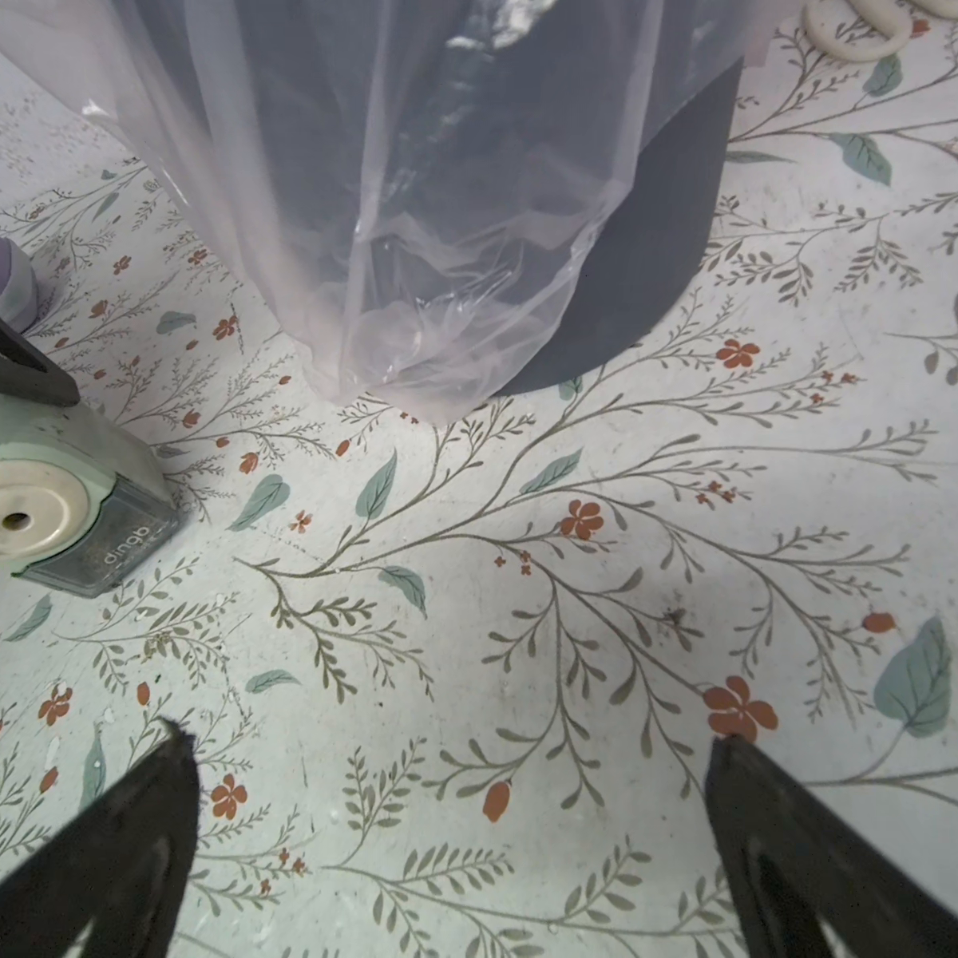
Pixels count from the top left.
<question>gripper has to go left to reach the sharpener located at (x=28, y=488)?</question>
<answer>Yes</answer>
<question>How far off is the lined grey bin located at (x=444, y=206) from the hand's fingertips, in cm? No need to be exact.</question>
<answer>Roughly 12 cm</answer>
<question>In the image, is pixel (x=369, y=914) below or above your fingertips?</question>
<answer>Below</answer>
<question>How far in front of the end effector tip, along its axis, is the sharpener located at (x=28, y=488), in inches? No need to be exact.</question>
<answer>Roughly 5 in</answer>
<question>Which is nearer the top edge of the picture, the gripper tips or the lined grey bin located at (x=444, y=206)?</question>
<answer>The lined grey bin located at (x=444, y=206)</answer>
